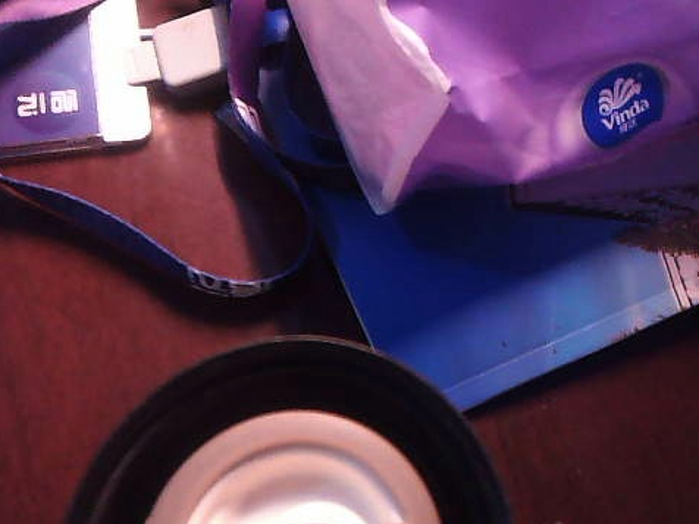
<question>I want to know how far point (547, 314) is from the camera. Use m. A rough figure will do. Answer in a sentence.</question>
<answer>Along the camera's viewing axis, point (547, 314) is 0.21 meters out.</answer>
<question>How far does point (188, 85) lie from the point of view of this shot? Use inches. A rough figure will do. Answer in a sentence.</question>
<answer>Point (188, 85) is at a depth of 9 inches.</answer>
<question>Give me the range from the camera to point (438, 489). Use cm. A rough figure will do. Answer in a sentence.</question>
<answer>From the lens, point (438, 489) is about 10 centimeters away.</answer>
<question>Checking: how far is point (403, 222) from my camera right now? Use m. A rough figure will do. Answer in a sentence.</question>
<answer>From where the picture was taken, point (403, 222) is about 0.22 meters away.</answer>
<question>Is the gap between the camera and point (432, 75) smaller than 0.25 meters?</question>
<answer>Yep</answer>
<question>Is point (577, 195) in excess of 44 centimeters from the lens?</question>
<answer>Nope</answer>
